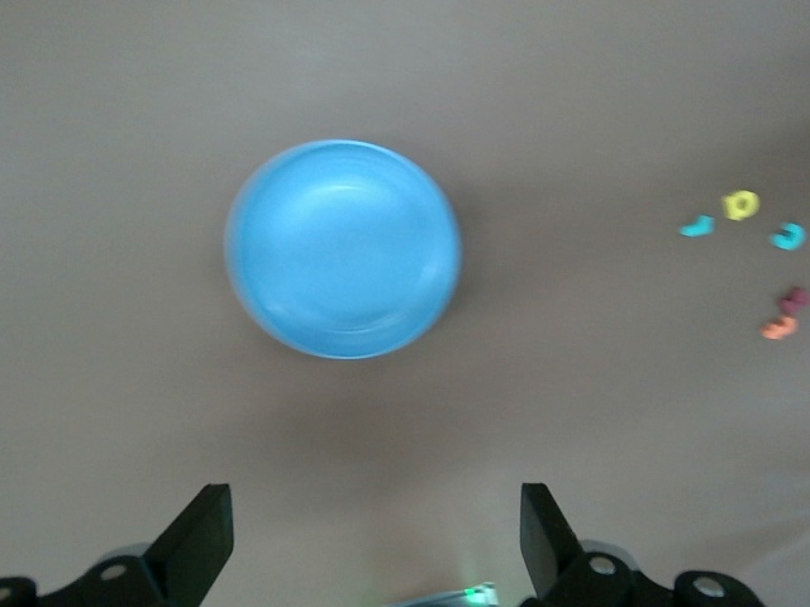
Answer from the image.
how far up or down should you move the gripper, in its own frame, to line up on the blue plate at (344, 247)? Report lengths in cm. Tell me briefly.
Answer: Go 9.3cm up.
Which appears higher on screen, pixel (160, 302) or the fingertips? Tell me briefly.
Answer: In the image, pixel (160, 302) appears higher than the fingertips.
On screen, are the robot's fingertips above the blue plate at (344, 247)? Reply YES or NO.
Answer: NO.
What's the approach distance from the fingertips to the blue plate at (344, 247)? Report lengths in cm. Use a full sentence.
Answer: In the pointing direction, the distance still to close between the jaws and the blue plate at (344, 247) is 29.2cm.
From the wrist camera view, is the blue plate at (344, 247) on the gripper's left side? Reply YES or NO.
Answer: YES.
